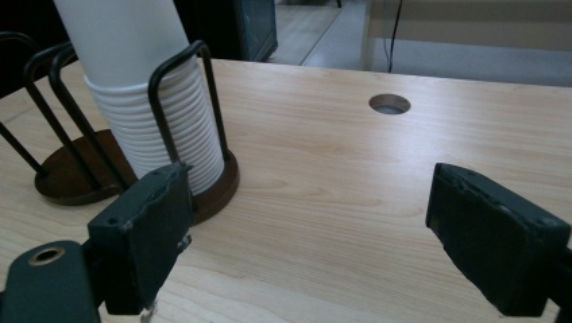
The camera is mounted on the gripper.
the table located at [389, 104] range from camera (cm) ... 36
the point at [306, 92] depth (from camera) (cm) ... 40
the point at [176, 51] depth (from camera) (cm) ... 18
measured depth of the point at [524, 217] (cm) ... 6
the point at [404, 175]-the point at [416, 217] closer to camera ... point at [416, 217]
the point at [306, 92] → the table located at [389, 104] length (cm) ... 11
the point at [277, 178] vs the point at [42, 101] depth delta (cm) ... 7
